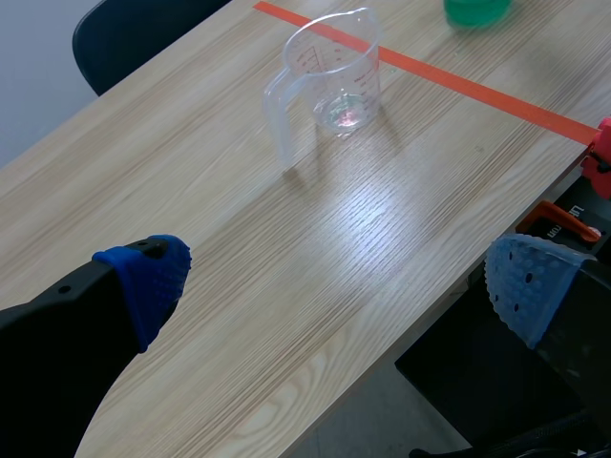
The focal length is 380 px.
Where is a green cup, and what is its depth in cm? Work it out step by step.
Location: (470, 18)
Endpoints: (446, 13), (505, 13)
Span in pixels = 505 - 446 = 59 px
Actual span ≈ 6.4 cm
Distance from the camera = focal length × actual span / span in pixels = 380 × 6.4 / 59 = 41.2 cm
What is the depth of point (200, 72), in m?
0.544
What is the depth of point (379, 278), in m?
0.303
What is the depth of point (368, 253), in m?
0.318
